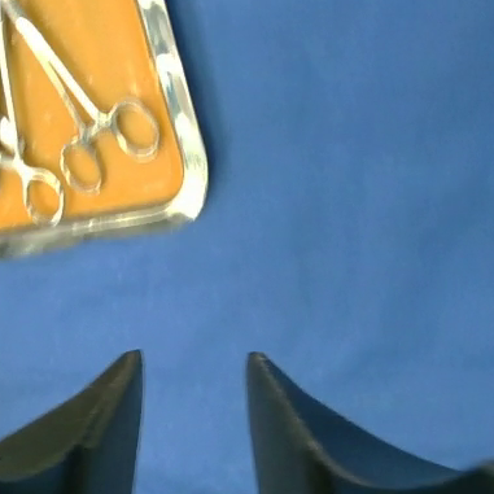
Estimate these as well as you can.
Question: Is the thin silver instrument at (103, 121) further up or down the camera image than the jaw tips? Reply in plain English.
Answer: The thin silver instrument at (103, 121) is further up in the camera image.

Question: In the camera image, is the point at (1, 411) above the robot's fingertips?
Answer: No.

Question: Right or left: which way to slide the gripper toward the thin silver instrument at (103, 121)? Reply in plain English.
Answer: That's left.

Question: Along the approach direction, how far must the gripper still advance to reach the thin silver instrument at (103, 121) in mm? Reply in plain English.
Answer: That'd be 152mm.

